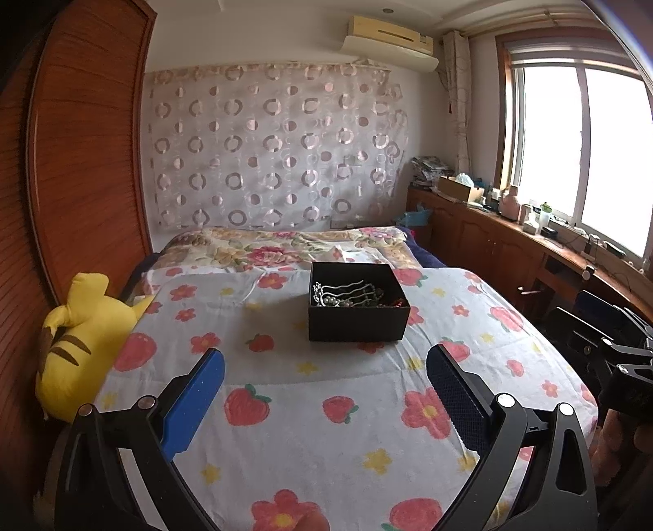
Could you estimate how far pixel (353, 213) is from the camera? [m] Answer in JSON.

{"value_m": 2.22}

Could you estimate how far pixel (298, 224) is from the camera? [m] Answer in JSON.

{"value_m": 2.19}

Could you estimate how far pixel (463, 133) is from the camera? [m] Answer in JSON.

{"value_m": 1.68}

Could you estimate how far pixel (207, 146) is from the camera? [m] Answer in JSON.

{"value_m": 1.67}

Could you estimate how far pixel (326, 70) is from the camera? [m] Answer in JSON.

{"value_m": 1.55}

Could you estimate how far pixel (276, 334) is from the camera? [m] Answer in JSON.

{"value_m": 0.33}

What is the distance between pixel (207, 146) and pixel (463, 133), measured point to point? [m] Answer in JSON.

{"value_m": 2.17}

